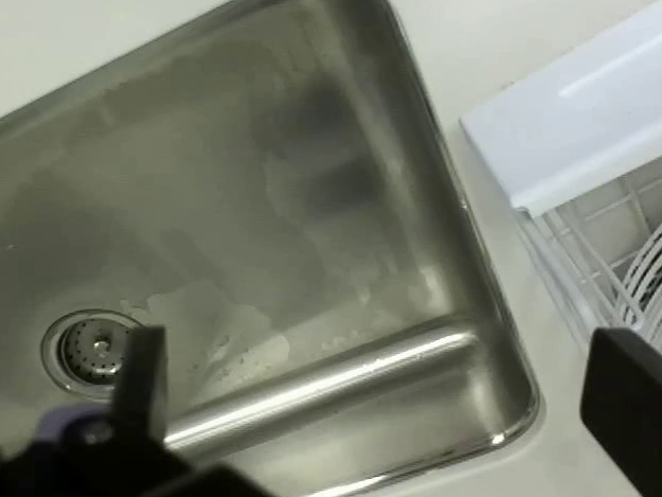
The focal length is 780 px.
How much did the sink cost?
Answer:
The photo doesn't show what the sink cost, so I can't tell.
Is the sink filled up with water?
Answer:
No, it isn't filled, though there are wet-looking patches on the bottom.
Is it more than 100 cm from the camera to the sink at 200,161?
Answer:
No.
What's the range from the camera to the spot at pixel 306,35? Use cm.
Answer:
57.0 cm.
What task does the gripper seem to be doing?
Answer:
Moving over a sink area, exact task unclear
